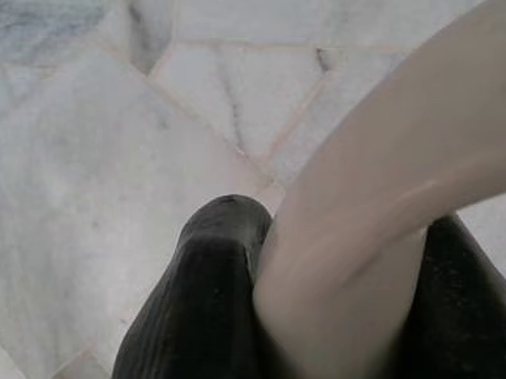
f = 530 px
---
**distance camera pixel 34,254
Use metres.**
~0.69 meters.

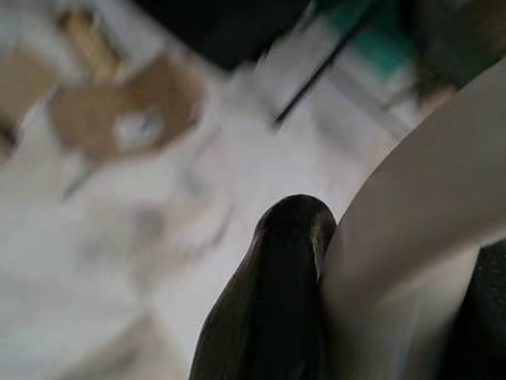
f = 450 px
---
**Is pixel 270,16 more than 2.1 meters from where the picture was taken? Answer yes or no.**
No.

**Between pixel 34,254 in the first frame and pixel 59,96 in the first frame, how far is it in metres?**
~0.22 meters.

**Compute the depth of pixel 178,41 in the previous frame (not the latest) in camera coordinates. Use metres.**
~0.72 meters.

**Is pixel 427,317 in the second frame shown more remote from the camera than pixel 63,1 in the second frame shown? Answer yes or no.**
No.

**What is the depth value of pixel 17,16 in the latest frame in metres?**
~0.83 meters.

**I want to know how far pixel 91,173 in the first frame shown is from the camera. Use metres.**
~0.70 meters.

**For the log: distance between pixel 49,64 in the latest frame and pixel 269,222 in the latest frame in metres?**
~0.84 meters.

